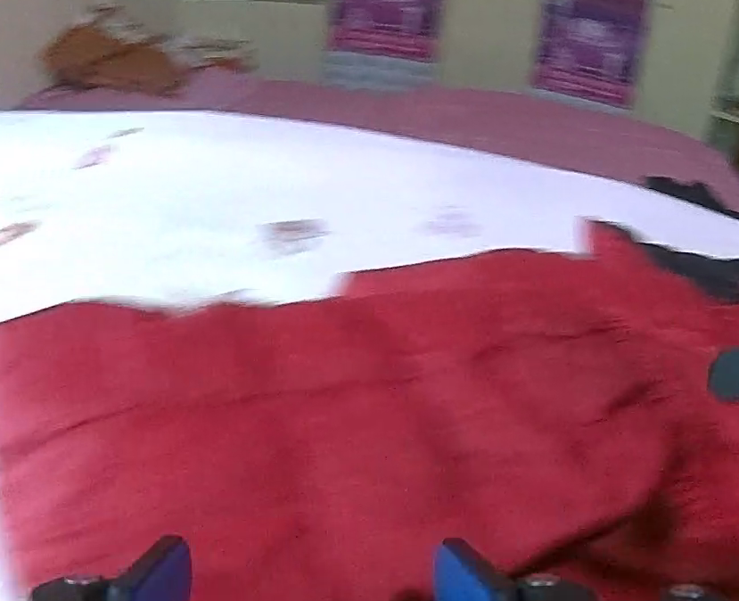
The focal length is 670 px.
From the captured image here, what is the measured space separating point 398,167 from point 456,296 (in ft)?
0.798

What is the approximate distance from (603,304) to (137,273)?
246mm

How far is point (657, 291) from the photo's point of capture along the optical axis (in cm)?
35.6

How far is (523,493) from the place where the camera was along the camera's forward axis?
0.200 m

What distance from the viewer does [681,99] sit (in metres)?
2.161

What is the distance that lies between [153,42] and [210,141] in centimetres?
131.0

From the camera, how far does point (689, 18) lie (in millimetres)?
2013

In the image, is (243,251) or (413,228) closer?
(243,251)

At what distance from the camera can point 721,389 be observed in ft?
0.646

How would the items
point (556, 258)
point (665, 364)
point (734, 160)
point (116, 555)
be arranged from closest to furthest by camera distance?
1. point (116, 555)
2. point (665, 364)
3. point (556, 258)
4. point (734, 160)

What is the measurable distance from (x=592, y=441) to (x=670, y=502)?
0.042 meters

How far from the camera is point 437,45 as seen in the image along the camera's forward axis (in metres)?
2.189

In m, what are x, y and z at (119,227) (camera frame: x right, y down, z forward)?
(-0.150, -0.047, 0.384)

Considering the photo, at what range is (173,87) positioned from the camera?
1.576 meters

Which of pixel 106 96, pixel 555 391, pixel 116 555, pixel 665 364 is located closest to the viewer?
pixel 116 555

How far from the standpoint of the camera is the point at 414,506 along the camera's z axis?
0.193m

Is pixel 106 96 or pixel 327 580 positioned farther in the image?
pixel 106 96

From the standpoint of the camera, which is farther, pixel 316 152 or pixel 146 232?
pixel 316 152

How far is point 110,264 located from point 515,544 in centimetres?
26.4

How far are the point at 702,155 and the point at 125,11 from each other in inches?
66.36

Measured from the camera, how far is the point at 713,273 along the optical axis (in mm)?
410

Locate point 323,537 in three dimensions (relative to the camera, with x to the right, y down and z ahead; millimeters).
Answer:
(-13, 67, 182)

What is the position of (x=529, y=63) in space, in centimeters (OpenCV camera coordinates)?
(55.7, -83.3, 218.1)
